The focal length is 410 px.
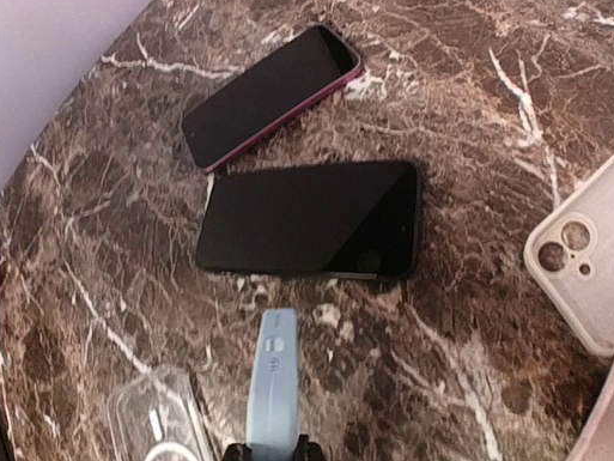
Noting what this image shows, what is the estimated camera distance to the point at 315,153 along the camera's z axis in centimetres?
27.0

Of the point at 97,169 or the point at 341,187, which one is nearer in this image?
the point at 341,187

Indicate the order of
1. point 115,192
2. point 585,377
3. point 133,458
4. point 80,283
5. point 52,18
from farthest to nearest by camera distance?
point 52,18 > point 115,192 > point 80,283 > point 133,458 > point 585,377

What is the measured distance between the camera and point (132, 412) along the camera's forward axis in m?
0.25

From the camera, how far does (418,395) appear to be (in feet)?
0.62

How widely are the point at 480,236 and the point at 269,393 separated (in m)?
0.15

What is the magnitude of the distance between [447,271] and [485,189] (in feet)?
0.17

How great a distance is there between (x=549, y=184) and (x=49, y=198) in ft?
1.55

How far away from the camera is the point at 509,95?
22.7 centimetres

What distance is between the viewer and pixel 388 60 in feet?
0.90

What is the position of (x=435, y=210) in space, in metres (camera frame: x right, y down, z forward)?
(0.072, -0.012, 0.222)

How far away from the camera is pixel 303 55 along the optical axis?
29.8 cm

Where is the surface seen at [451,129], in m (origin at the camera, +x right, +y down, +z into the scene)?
(0.089, -0.061, 0.235)

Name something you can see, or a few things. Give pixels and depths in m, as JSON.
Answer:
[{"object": "case", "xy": [274, 383], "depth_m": 0.100}]

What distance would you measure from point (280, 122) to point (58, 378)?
28.6 centimetres

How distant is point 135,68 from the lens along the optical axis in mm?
421

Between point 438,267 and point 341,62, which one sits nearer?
point 438,267

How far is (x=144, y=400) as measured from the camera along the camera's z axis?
25.1 cm
